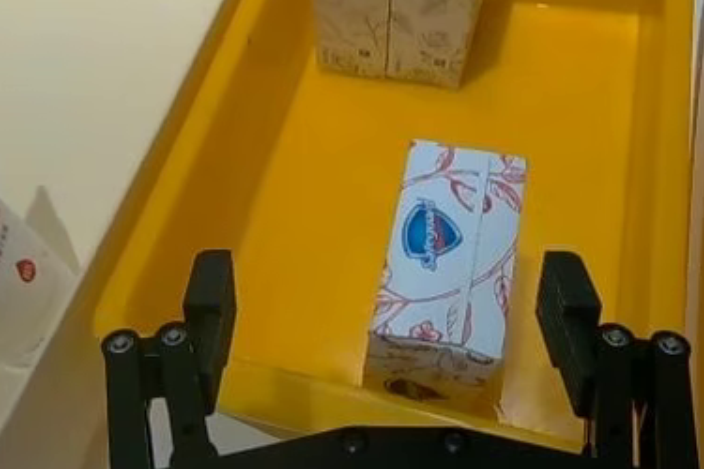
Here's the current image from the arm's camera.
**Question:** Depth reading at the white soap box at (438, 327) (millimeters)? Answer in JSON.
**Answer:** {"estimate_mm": 189}

